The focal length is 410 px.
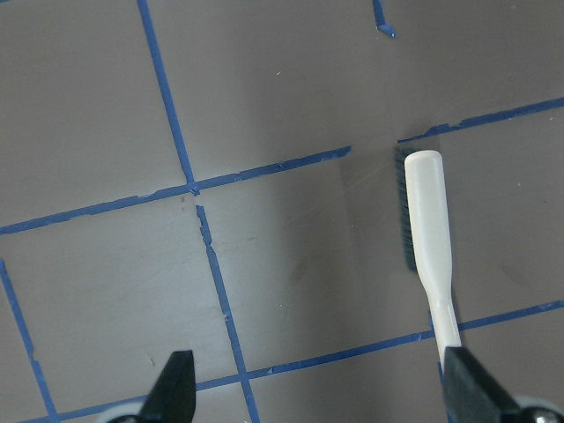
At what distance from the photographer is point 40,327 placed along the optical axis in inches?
19.00

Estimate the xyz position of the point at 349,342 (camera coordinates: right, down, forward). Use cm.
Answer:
(7.9, 15.7, 49.6)

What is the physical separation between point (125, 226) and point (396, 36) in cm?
36.8

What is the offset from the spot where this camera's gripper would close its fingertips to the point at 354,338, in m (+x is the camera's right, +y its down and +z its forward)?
(0.073, 0.095, 0.335)

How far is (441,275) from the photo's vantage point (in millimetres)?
426

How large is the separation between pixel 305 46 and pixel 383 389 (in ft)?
1.365

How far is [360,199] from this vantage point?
470 mm

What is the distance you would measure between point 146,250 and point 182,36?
241 millimetres

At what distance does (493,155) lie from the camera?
465mm

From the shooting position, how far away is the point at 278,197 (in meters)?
0.467

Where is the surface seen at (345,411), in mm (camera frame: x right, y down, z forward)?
(75, 247, 509)

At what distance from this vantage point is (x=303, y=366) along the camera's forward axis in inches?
19.63

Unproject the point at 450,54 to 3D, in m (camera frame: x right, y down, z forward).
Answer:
(0.182, -0.174, 0.447)

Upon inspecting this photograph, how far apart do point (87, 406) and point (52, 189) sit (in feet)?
0.877

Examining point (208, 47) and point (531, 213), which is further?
point (531, 213)

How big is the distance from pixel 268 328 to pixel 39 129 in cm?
34.2

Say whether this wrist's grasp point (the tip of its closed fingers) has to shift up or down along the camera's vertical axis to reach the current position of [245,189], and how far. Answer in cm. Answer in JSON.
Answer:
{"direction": "up", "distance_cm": 8.5}

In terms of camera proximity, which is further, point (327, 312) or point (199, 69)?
point (327, 312)

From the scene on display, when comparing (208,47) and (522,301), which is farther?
(522,301)

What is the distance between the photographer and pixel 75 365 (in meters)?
0.491

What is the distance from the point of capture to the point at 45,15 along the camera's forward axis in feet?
1.414

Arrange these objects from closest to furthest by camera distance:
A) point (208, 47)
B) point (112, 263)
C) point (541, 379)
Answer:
point (208, 47), point (112, 263), point (541, 379)

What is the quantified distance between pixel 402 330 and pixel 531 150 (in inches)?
10.14

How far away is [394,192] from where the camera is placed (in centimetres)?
46.9

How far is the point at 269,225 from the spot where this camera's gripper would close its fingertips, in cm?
31.6

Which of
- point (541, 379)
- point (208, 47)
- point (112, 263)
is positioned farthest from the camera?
point (541, 379)

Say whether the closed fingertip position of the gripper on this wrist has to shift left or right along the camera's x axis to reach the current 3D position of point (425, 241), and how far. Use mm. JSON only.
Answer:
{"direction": "right", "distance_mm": 134}
